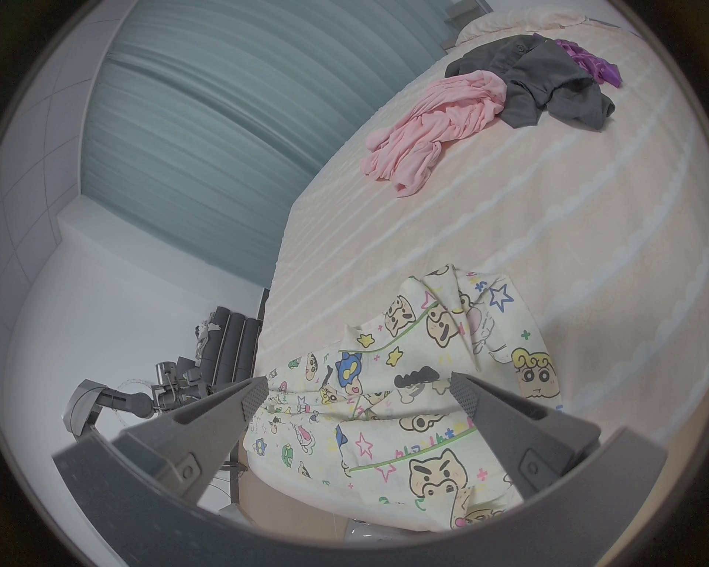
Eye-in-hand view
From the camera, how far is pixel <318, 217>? Approximately 67.3 centimeters
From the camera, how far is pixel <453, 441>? Approximately 10.7 centimeters
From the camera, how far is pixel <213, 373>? Approximately 139.5 centimeters
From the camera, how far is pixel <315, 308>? Approximately 40.9 centimeters
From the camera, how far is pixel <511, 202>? Approximately 17.6 centimeters
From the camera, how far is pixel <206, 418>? Approximately 4.5 centimeters
